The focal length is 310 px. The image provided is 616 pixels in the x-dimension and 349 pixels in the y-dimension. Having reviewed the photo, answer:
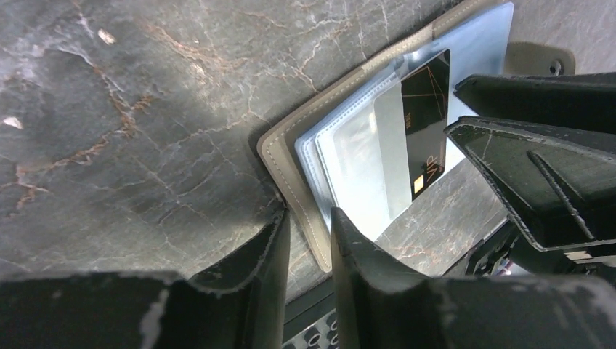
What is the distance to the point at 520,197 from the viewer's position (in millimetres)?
156

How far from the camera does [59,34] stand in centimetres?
7.6

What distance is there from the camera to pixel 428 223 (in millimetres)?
259

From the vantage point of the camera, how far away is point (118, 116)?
9.2cm

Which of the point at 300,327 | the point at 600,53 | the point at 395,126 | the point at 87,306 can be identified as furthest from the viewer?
the point at 600,53

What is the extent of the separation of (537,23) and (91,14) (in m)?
0.264

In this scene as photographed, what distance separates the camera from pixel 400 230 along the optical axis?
233 millimetres

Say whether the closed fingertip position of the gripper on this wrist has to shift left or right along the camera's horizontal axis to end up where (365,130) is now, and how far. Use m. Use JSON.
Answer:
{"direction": "right", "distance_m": 0.025}

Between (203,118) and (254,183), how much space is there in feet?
0.121

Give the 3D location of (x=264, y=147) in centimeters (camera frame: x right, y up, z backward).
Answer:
(-1.9, 1.1, -12.1)

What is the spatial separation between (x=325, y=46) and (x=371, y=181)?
0.068 meters

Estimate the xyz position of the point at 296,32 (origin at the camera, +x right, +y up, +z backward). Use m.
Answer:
(-0.006, 0.052, -0.113)

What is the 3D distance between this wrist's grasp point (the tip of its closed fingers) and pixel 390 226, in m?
0.093

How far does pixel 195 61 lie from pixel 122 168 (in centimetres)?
4.1

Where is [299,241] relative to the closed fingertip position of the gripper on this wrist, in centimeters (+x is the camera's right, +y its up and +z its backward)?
(-0.5, -1.6, -1.8)

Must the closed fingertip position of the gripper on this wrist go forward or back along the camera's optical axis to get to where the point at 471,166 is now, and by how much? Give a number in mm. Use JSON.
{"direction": "forward", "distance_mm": 109}

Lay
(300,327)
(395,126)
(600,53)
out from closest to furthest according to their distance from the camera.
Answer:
1. (395,126)
2. (300,327)
3. (600,53)

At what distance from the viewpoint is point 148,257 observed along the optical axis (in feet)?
0.390

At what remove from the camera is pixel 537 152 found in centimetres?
13.5

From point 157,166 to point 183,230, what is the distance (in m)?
0.030

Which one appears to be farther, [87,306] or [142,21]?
[142,21]

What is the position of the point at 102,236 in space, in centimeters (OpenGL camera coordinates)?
(-7.1, -2.1, -10.5)

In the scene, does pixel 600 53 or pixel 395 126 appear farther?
pixel 600 53

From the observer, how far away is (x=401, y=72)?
140mm

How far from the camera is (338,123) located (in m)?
0.127

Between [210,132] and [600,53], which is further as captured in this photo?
[600,53]

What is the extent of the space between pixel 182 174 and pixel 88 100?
37mm
